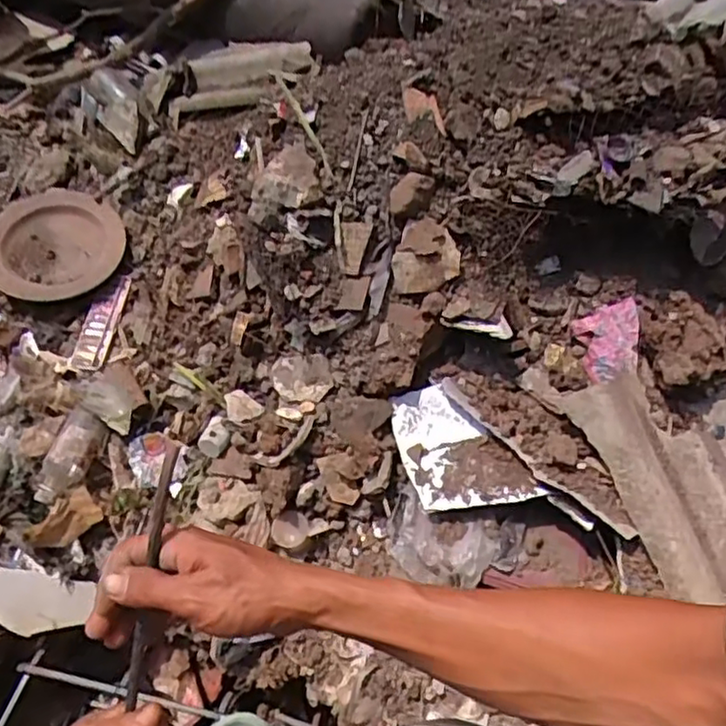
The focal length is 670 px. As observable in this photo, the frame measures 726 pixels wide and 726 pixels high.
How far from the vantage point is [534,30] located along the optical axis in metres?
0.801

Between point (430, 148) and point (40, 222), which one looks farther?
point (40, 222)

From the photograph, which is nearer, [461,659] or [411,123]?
[461,659]

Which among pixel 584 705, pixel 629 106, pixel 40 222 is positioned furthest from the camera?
pixel 40 222

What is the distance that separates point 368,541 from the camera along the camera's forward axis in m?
0.797

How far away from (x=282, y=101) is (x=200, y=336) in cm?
32.4

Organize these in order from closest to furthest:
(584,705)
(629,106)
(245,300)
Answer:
(584,705) < (629,106) < (245,300)

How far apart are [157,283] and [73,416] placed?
0.699 ft

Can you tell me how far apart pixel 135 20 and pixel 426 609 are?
4.218 ft

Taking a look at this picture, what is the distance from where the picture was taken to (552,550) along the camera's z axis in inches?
29.71

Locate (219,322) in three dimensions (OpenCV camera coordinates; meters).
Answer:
(-0.189, -0.053, 0.888)

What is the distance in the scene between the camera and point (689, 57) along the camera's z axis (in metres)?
0.784

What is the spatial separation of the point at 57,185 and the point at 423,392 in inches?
26.14

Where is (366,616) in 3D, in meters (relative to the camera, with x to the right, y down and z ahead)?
(0.002, 0.160, 0.420)

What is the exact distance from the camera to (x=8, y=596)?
0.804 m

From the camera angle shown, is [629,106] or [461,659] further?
[629,106]

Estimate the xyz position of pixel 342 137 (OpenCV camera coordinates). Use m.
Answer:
(-0.025, -0.275, 0.826)

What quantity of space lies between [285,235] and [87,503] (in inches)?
16.19

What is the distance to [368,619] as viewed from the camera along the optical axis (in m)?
0.420

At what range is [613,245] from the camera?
0.772m

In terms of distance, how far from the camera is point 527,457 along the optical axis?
0.742 meters

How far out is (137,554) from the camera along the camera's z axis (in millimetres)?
444

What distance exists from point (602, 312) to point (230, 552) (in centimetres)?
52.4
